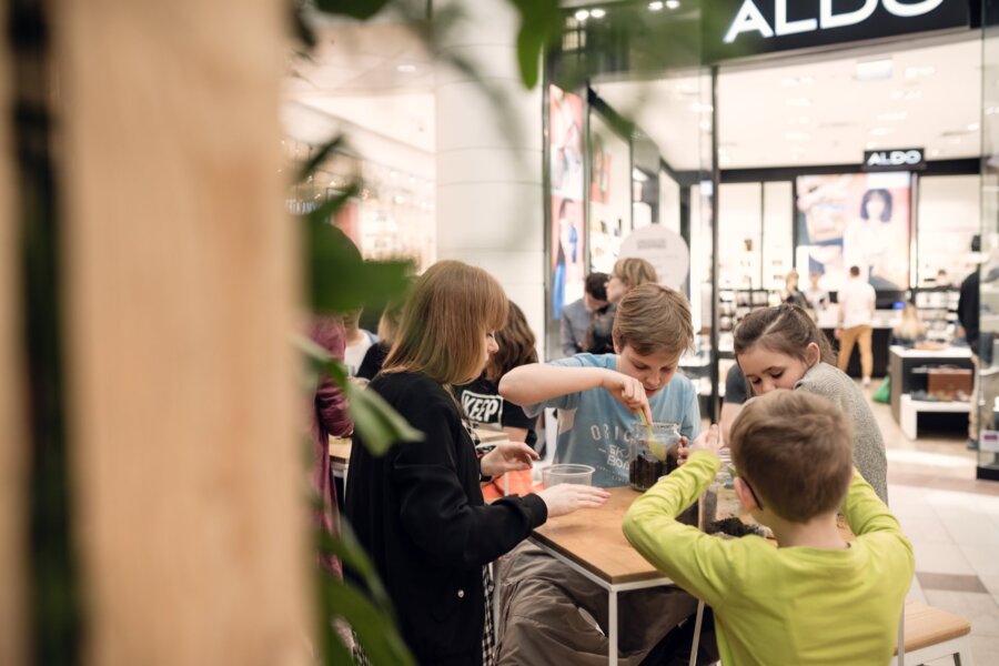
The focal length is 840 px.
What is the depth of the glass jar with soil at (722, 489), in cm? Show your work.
Edge pixels: (722, 448), (761, 535)
Physical span ≈ 23.2 cm
Apparent span = √((761 − 722)² + (535 − 448)²) = 95 px
Distance from the camera = focal length × physical span / apparent span = 840 × 23.2 / 95 = 205.1 cm
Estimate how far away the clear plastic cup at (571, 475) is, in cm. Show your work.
Edge pixels: (541, 475), (594, 473)
Physical span ≈ 13.9 cm
Apparent span = √((594 − 541)² + (475 − 473)²) = 53 px
Distance from the camera = focal length × physical span / apparent span = 840 × 13.9 / 53 = 220.3 cm
